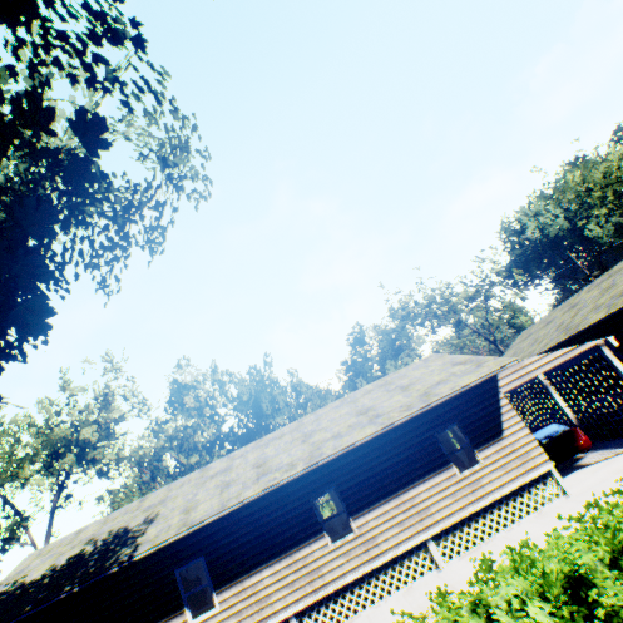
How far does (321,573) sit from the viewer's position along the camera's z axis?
13.7 metres

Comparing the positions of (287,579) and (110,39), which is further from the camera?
(287,579)

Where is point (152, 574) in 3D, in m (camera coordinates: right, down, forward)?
(-5.36, 8.70, 13.58)

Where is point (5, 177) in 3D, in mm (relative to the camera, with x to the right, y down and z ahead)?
(-7538, -3295, 9048)

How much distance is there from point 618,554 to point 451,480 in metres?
10.6

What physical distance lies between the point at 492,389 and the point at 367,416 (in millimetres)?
4760

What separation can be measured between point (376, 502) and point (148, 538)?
7774 millimetres

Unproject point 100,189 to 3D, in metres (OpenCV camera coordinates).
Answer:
(-6.68, -3.84, 11.90)

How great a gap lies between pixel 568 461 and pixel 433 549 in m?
8.94

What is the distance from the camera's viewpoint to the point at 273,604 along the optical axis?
13.4 metres

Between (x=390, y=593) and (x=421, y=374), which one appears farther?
(x=421, y=374)

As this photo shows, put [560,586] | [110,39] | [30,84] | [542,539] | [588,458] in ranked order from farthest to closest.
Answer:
[588,458] → [542,539] → [30,84] → [110,39] → [560,586]

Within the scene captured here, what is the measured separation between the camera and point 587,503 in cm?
581

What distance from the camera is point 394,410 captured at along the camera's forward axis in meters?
15.4

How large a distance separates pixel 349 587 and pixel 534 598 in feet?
34.8

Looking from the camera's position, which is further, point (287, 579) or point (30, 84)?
point (287, 579)

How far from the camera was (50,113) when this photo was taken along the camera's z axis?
6.03m

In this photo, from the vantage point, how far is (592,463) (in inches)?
676

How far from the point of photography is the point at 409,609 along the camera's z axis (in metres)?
12.2

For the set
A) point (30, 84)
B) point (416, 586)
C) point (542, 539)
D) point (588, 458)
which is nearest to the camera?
point (30, 84)

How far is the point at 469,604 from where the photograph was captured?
17.1 ft

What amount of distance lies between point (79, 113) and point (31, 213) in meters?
1.87

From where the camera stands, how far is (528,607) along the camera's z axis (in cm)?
491
